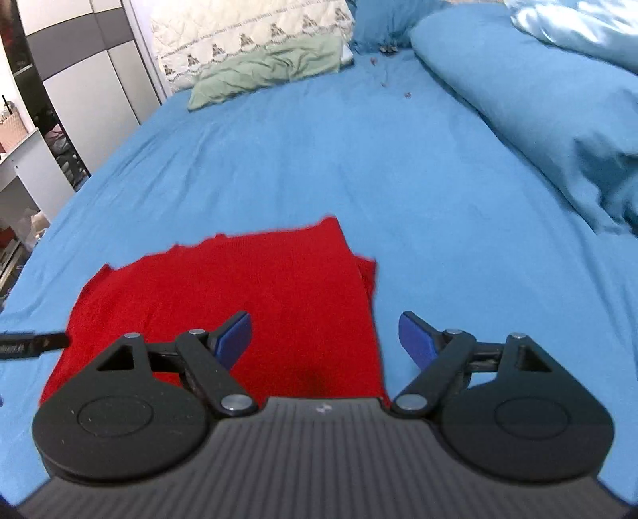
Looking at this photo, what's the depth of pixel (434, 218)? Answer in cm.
35.4
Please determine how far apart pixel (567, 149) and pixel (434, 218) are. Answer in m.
0.208
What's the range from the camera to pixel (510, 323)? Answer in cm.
23.5
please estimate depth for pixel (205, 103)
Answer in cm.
96.0
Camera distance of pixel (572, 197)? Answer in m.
0.274
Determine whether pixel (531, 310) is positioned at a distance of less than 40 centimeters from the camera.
yes
